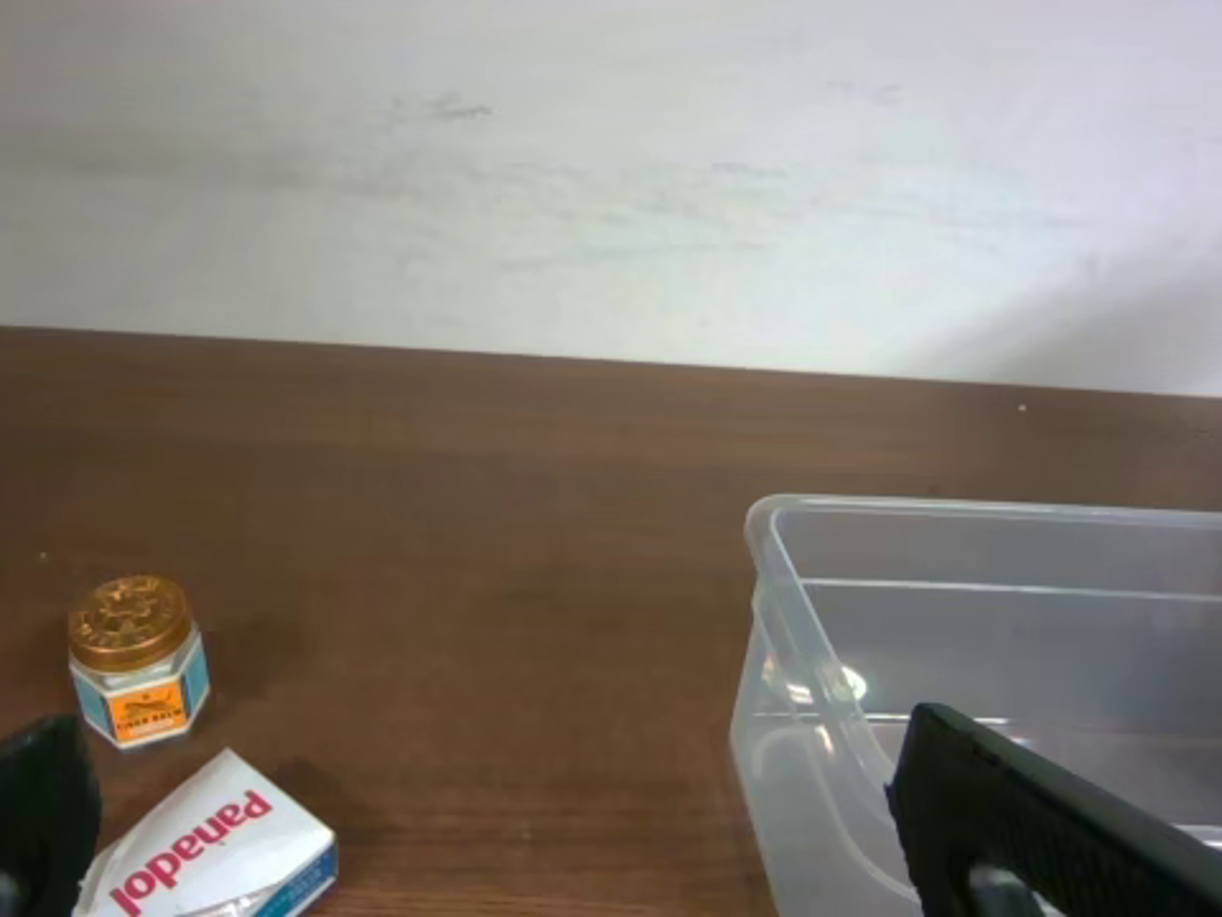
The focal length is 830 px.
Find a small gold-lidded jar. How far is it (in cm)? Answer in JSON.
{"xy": [131, 625], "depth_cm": 27.6}
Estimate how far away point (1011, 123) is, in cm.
54.9
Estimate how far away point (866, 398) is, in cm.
60.8
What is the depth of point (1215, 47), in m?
0.53
